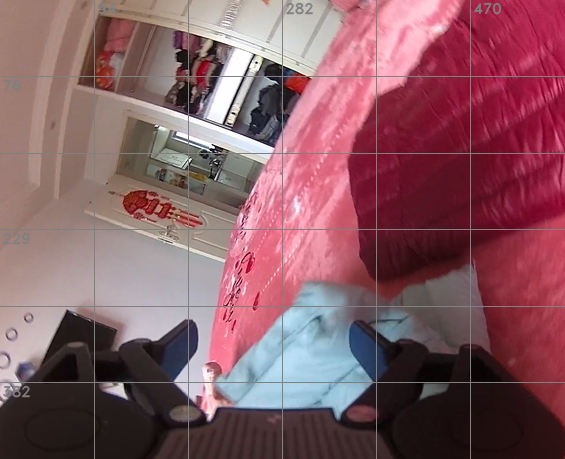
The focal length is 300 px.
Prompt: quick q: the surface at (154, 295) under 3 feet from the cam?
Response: no

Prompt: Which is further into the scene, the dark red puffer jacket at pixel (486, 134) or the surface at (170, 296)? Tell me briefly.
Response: The surface at (170, 296), by depth.

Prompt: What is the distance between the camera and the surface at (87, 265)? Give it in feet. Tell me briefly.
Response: About 6.8 feet.

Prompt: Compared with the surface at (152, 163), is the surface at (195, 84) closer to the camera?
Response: yes

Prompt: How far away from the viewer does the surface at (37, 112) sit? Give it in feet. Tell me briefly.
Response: Roughly 5.8 feet from the viewpoint.

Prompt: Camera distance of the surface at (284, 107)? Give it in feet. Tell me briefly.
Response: It's about 7.7 feet away.

